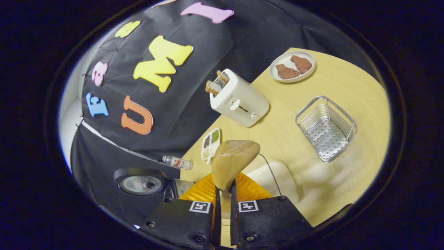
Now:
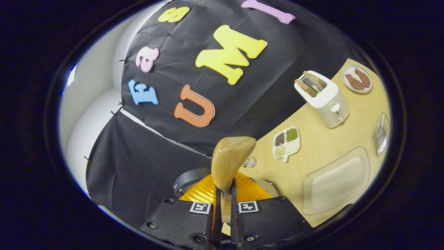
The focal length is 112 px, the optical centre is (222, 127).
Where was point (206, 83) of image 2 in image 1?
[142, 93]
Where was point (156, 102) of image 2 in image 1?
[107, 114]
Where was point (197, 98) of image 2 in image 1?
[136, 107]
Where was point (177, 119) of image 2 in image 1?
[125, 128]
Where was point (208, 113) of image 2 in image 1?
[148, 121]
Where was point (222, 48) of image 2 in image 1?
[154, 58]
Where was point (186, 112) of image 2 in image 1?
[130, 121]
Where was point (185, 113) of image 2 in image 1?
[129, 122]
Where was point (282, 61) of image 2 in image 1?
[207, 63]
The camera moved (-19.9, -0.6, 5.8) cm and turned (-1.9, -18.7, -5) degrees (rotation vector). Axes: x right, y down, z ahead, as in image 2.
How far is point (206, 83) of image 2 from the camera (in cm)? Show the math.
Match in image 1: (142, 93)
Lens distortion: too large to triangulate
Depth ≈ 61.9 cm
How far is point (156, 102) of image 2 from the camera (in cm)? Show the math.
Match in image 1: (107, 114)
Lens distortion: too large to triangulate
Depth ≈ 74.3 cm
